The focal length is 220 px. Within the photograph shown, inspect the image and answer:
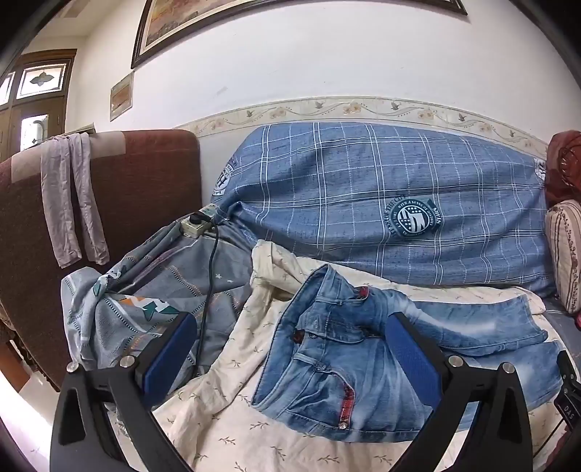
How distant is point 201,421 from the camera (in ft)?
0.704

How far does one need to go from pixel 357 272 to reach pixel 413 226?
0.604 feet

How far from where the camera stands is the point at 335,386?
249mm

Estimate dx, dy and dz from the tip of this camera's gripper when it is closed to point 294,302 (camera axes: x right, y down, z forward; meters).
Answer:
(0.010, 0.065, 0.280)

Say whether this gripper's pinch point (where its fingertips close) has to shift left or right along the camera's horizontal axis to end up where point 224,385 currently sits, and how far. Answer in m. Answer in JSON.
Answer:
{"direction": "left", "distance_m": 0.098}

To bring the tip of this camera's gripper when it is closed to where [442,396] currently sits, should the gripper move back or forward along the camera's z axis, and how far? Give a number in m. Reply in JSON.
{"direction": "back", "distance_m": 0.081}

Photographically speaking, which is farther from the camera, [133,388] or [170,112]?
[170,112]

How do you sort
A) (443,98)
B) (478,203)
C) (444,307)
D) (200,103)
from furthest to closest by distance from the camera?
1. (200,103)
2. (443,98)
3. (478,203)
4. (444,307)

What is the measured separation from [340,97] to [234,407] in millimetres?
975

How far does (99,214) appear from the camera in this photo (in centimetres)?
52.6

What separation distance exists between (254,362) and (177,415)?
0.544 ft

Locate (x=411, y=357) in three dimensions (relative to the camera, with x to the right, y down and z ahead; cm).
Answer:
(5.2, 4.6, 7.7)

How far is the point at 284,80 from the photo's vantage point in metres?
0.730

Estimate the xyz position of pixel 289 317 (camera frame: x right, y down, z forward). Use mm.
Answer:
(1, 119, 378)

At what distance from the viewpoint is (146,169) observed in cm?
66.9

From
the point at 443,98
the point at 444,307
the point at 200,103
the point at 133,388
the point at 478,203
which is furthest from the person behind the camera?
the point at 200,103

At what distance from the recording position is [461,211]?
0.460 m

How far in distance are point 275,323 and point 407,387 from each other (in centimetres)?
27.9

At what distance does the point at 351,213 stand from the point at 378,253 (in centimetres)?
12.2

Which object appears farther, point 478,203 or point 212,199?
point 212,199

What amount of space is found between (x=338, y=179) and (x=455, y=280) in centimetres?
40.4

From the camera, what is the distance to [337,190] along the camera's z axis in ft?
1.862

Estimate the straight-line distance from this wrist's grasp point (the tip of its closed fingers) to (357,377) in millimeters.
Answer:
217

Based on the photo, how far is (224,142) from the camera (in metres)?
0.900

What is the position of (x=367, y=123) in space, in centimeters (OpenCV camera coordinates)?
(23.6, -38.1, 56.7)

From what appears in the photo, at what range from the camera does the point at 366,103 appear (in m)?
0.685

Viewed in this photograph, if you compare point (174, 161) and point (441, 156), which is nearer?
point (441, 156)
